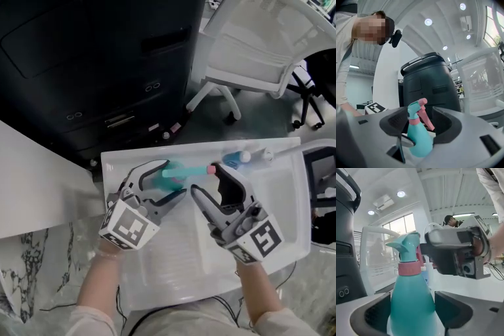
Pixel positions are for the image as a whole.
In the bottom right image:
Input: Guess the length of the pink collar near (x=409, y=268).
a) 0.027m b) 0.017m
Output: a
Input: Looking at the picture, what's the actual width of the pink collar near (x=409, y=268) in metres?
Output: 0.016m.
